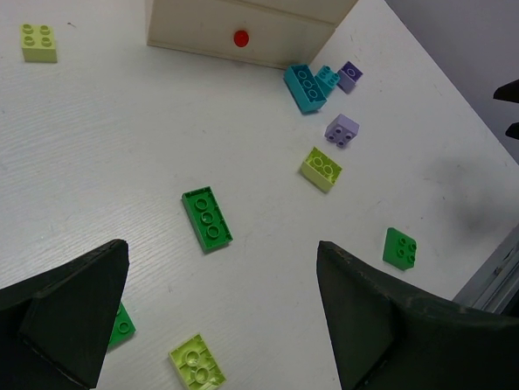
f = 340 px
When the wrist drifts right in the image from above the red knob, is it going toward or away from the lilac brick @ 342,129? Answer: toward
From the camera's viewpoint, would 'go right of the red knob' be a good hint for finding the lilac brick @ 342,129? Answer: yes
In image coordinates where y increases downward, which object has the bigger y value: the lilac brick @ 342,129 or the red knob? Answer: the lilac brick
Dragging both straight at the camera, does the lilac brick @ 342,129 reach it after the lime brick @ 201,376? Answer: yes
If this scene were split into depth-ordered layers for compositing, would the layer for the lilac brick @ 342,129 sit below the layer for the lime brick @ 201,376? Answer: yes
In a top-to-bottom list of what's in the photo, would the red knob be placed after the lilac brick @ 342,129? Answer: no
